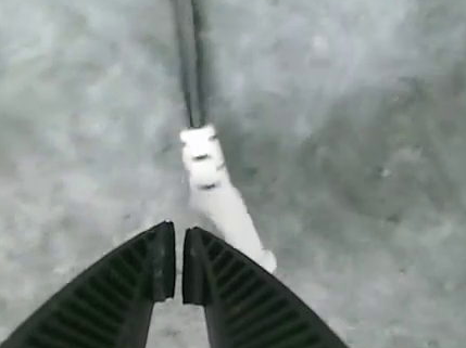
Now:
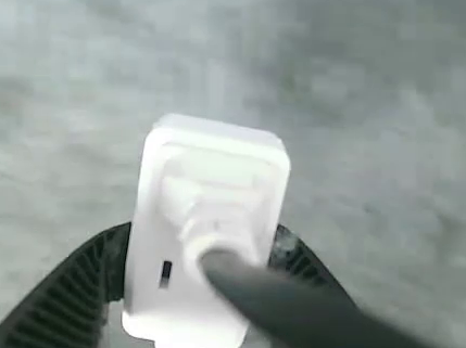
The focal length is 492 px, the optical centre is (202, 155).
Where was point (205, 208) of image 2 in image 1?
moved
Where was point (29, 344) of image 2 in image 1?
on the gripper
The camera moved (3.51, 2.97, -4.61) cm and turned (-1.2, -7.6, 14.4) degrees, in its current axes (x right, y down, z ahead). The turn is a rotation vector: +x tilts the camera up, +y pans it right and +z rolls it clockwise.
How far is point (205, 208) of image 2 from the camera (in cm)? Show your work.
Match in image 1: it moved, so can't triangulate
Depth ~ 10.0 cm
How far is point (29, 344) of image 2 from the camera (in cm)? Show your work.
Match in image 1: it moves with the camera, so can't triangulate
Depth ~ 8.6 cm
